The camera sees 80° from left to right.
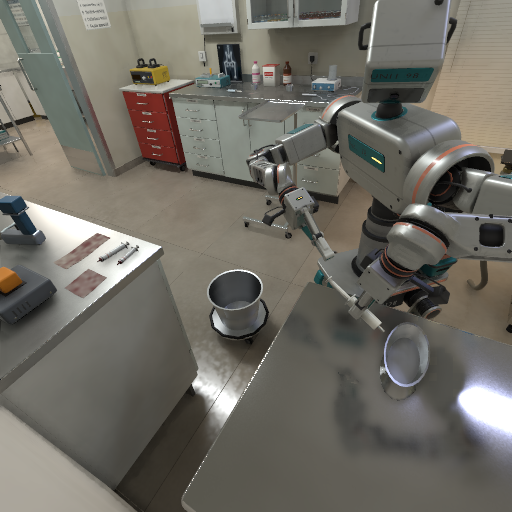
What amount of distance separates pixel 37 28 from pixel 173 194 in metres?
1.867

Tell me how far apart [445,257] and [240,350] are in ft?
3.635

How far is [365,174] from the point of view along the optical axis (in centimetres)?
104.1

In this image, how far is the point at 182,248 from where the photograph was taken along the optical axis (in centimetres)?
248.1

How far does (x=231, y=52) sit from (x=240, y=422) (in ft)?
10.670

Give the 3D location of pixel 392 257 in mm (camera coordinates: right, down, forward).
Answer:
(224, 2, 503)

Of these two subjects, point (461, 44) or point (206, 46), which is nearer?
point (461, 44)

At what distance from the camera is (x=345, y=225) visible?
2.570 metres

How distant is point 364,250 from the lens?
1245 millimetres

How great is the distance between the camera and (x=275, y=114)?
2.058m

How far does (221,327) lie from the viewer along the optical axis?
174.2cm

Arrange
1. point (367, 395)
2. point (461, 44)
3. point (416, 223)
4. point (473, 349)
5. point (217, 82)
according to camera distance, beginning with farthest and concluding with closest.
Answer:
1. point (217, 82)
2. point (461, 44)
3. point (473, 349)
4. point (367, 395)
5. point (416, 223)

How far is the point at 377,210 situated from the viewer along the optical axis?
3.703 feet

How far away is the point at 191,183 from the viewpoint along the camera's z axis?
3.382 meters

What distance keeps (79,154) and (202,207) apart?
1.903 metres

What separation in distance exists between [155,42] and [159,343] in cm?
346.8

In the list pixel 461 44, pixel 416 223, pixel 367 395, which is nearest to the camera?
pixel 416 223

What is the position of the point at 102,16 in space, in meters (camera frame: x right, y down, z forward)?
(-1.525, -2.380, 3.047)

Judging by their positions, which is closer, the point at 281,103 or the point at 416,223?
the point at 416,223

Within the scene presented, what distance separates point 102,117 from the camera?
3.323 m

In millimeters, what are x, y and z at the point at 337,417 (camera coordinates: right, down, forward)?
(174, 346, 656)

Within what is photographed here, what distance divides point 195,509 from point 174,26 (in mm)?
3835
